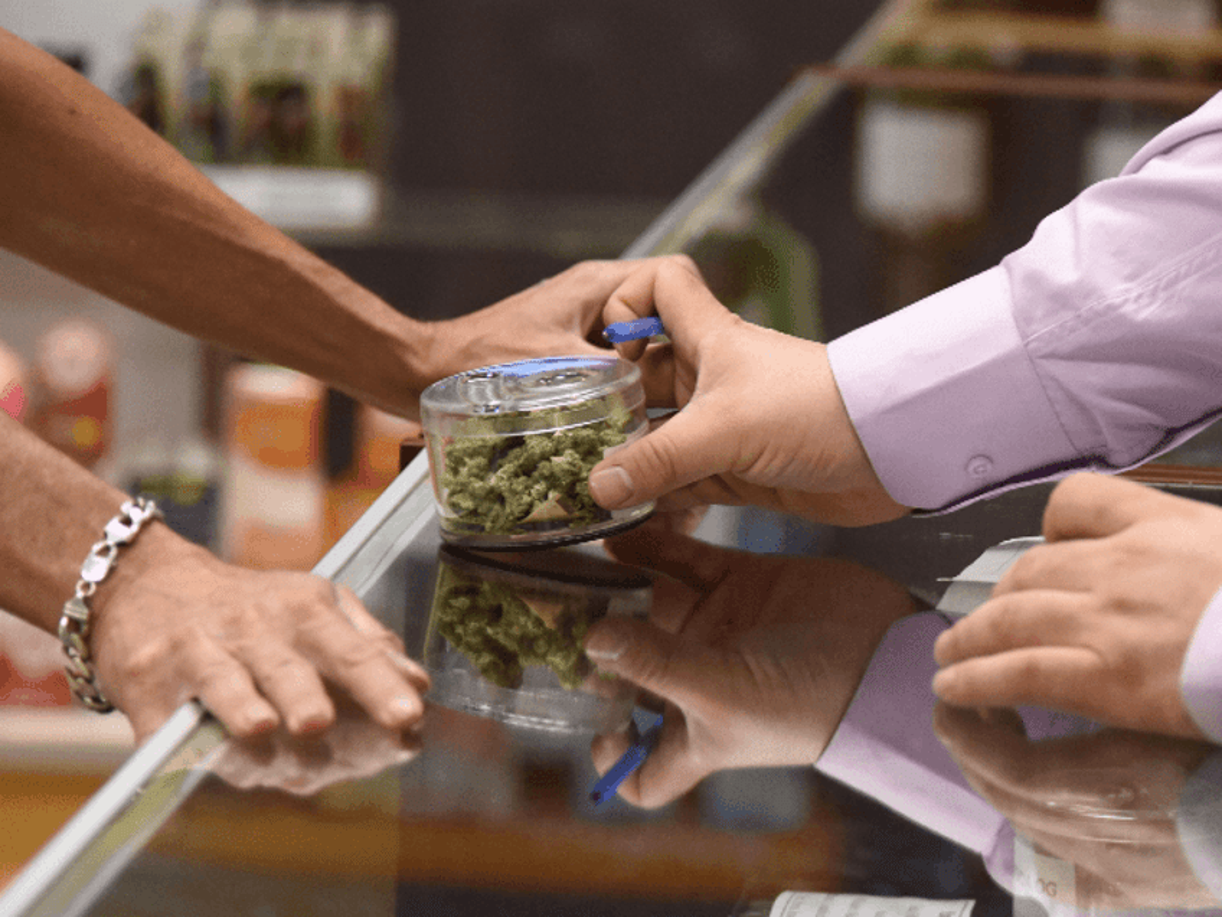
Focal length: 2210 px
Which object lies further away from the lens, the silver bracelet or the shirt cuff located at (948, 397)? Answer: the shirt cuff
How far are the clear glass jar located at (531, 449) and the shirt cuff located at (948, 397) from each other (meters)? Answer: approx. 0.185 m
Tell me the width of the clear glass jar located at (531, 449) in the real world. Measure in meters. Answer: approx. 0.090 m
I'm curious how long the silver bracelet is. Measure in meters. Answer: approx. 0.071 m
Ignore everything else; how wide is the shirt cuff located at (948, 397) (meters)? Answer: approx. 0.079 m
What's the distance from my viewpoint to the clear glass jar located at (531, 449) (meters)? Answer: approx. 0.853 m
